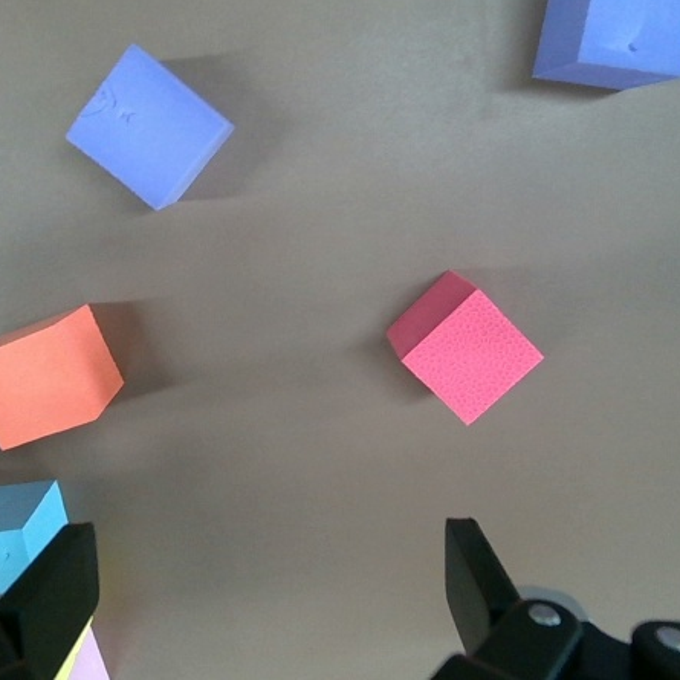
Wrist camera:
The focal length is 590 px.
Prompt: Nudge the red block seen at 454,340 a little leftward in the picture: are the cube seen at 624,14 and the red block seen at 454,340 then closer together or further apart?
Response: further apart

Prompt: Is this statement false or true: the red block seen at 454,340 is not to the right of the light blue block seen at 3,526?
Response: false

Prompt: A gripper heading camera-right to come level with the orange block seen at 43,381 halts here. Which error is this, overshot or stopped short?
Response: overshot

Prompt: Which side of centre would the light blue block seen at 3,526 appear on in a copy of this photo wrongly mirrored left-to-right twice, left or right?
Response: left

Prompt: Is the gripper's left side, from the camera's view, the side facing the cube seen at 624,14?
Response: no

